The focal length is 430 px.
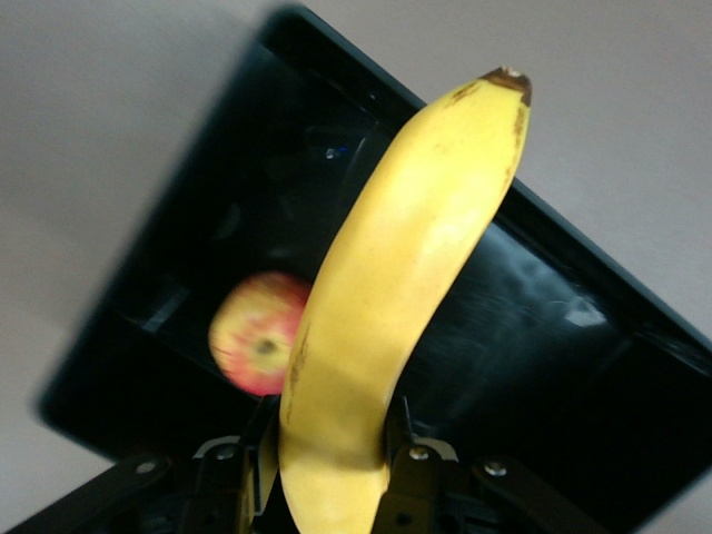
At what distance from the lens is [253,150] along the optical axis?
10.96 inches

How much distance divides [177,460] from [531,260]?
0.265 meters

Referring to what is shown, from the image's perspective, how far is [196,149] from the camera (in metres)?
0.187

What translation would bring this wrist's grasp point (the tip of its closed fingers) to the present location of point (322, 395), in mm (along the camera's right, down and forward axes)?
(-1, -24, -30)

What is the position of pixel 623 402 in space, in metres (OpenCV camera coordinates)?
(0.192, 0.095, 0.311)

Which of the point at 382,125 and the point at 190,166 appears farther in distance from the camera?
the point at 382,125

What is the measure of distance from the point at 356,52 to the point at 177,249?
0.638ft

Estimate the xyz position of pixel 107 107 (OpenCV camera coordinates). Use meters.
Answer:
(-0.160, -0.105, 0.272)

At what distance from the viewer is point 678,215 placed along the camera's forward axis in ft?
0.965

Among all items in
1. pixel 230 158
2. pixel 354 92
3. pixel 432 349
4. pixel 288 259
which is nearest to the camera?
pixel 354 92

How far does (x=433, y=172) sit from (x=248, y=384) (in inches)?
7.48

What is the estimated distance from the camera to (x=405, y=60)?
264 millimetres

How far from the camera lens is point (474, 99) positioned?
11.4 centimetres

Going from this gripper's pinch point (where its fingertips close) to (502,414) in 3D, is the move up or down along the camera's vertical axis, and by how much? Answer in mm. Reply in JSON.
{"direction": "down", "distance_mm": 51}

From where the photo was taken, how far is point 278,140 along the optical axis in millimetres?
277

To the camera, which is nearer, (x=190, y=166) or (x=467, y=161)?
(x=467, y=161)

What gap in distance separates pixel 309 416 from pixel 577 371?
269 mm

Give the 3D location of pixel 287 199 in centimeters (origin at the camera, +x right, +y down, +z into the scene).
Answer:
(-4.8, -4.8, 28.8)

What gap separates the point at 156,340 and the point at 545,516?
0.975 ft

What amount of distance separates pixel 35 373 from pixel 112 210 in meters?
0.151

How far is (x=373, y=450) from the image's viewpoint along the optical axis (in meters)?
0.140

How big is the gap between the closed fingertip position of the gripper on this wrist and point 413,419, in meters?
0.192

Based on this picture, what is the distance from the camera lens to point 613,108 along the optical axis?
27.3 cm

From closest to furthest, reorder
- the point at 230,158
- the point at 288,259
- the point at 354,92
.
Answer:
the point at 354,92
the point at 230,158
the point at 288,259

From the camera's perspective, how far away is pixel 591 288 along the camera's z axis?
303mm

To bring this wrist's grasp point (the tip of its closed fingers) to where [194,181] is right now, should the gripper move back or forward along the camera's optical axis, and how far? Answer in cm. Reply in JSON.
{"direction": "forward", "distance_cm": 5.8}

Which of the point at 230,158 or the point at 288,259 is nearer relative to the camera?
the point at 230,158
